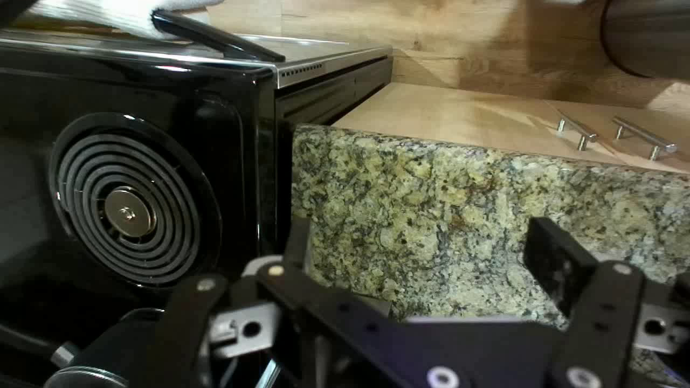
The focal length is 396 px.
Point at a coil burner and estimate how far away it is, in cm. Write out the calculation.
Location: (130, 210)
Edges: (93, 135), (169, 282)
Size in pixels = √((169 - 93)² + (282 - 135)²) = 165 px
True size ≈ 18.7 cm
Depth = focal length · true size / size in pixels = 396 · 18.7 / 165 = 44.9 cm
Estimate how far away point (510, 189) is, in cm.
40.6
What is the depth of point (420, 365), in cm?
7.2
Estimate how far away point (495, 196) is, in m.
0.412
